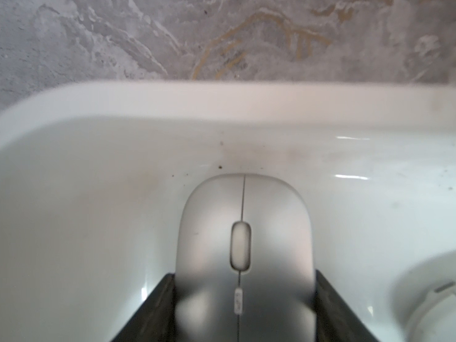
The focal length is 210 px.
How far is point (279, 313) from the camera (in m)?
0.070
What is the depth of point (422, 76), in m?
0.083
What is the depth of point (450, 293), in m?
0.083
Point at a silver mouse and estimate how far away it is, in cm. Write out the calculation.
Position in the image: (245, 267)
Endpoints: (176, 258), (312, 258)
Apparent span = 312 - 176 = 136 px
True span ~ 5.0 cm
Depth = focal length * true span / apparent span = 210 * 5.0 / 136 = 7.7 cm
